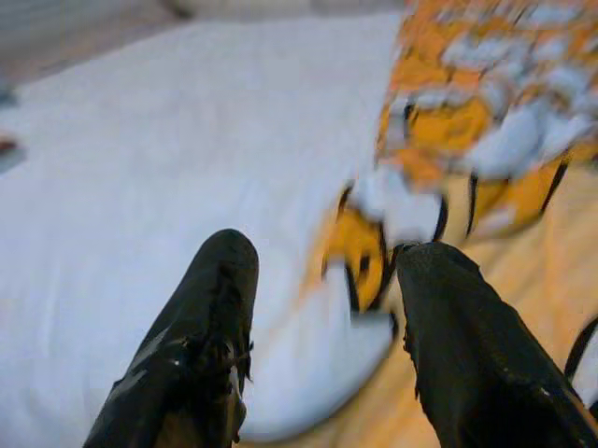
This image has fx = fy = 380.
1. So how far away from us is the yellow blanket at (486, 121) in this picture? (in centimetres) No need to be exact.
39 cm
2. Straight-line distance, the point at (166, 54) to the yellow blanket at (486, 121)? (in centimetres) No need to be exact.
70 cm
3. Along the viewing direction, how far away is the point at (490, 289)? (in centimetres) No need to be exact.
7 cm
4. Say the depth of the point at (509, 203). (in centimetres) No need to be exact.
29 cm
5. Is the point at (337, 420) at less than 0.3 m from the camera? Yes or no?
yes
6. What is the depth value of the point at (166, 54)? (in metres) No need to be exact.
0.82 m
